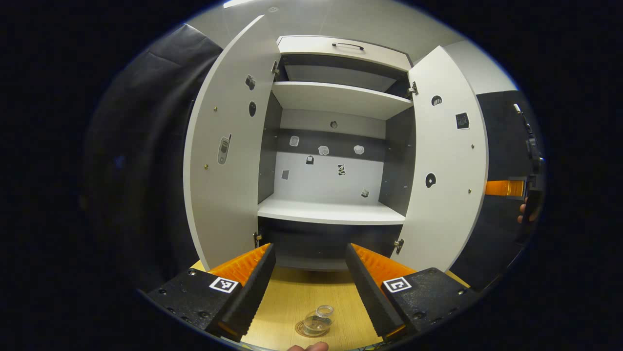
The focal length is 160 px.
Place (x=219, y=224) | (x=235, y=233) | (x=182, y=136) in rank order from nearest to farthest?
(x=219, y=224) → (x=235, y=233) → (x=182, y=136)

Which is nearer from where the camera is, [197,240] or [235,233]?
[197,240]

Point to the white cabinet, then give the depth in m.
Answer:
[336,146], 0.659 m

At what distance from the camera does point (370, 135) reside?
657 millimetres

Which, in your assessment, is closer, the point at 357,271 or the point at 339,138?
the point at 357,271

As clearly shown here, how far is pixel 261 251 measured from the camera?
12.3 cm

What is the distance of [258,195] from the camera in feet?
1.541

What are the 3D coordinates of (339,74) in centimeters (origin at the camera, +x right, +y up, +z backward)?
(11.9, 48.6, -52.6)

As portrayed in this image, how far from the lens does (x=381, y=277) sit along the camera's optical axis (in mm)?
77

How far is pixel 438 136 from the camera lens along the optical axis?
289 millimetres

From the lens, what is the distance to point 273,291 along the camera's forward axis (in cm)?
38.5

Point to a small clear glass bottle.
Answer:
(319, 318)

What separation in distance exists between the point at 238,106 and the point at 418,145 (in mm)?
484

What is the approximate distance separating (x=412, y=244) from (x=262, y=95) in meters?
0.616

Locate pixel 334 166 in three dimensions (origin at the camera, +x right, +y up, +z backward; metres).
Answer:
(0.098, 0.042, -0.665)

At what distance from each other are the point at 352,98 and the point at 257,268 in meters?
0.570

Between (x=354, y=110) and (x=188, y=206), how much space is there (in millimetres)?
658

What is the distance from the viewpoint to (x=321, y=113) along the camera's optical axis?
650 millimetres

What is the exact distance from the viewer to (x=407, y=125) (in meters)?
0.457
